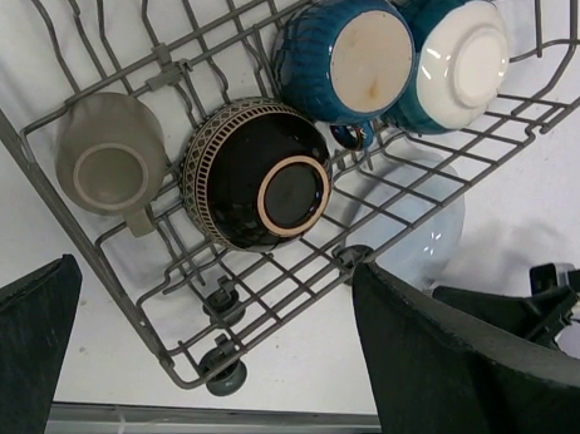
- Which is smaller in the real world: the beige cup or the dark bowl seen at (256, 182)?
1: the beige cup 2: the dark bowl
- 1
- quick one: does the beige cup move right or left to get to the dark bowl seen at (256, 182)?
1: right 2: left
- 1
- Is the dark bowl seen at (256, 182) positioned on the right or on the left of the rack seen at (153, 4), as seen in the image?
1: left 2: right
- 2
